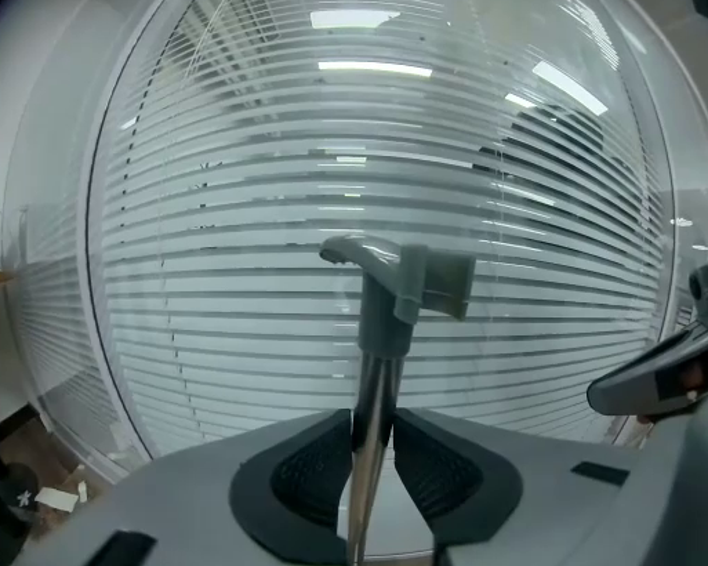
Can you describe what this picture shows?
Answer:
A gripper with dark pads holds a toy-like hammer with a shiny metal shaft upright in front of a glass pane with horizontal blinds.
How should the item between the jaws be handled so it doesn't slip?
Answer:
Grip the shaft firmly and keep it steady.
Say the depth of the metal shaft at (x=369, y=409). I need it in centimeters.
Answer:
8.7 centimetres
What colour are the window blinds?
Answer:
The blinds are white or pale grey.
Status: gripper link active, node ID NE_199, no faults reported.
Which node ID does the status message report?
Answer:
The reported node ID is NE_199.
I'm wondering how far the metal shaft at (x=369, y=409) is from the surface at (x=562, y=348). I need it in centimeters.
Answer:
31.4 centimetres
